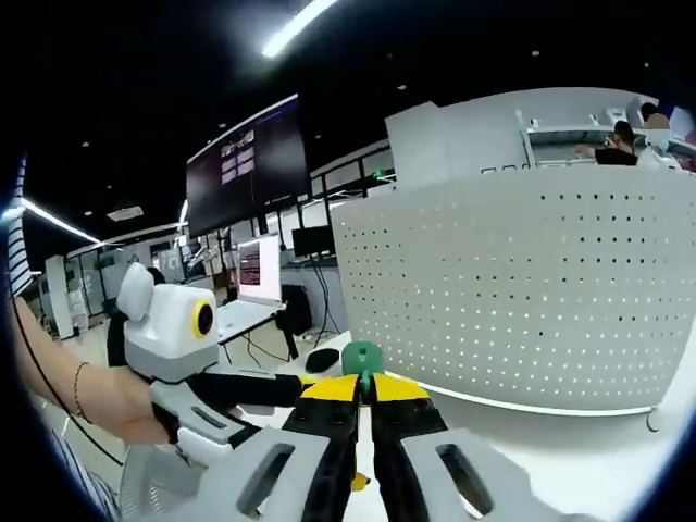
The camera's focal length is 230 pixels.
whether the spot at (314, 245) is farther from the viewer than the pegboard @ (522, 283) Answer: Yes.
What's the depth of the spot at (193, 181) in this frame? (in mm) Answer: It's roughly 705 mm from the lens.
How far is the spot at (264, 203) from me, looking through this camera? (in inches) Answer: 24.3 in from the camera.
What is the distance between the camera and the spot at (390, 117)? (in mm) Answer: It's 2735 mm away.
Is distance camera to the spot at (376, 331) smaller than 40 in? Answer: Yes.
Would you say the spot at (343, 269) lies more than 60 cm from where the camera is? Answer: No.
